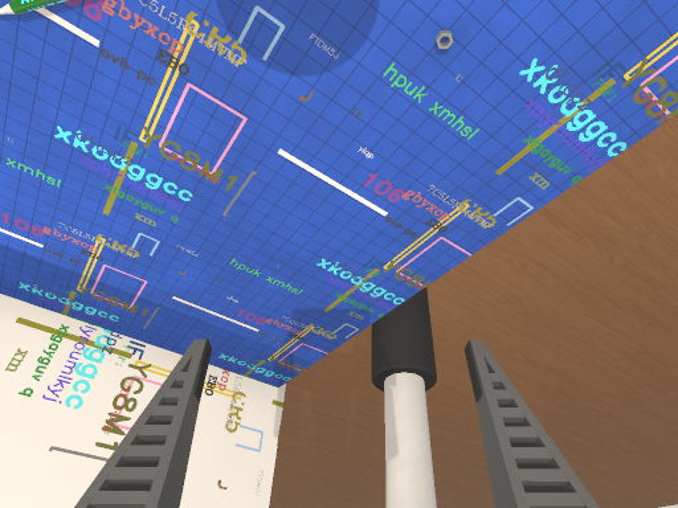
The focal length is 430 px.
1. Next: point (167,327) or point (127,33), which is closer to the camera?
point (127,33)
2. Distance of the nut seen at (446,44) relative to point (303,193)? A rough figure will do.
~17 centimetres
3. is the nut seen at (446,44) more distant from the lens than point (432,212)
nope
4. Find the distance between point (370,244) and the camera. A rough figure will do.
~42 centimetres
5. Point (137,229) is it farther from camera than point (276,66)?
yep
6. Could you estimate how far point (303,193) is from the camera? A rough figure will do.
~38 centimetres
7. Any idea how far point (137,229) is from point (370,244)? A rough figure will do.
~23 centimetres
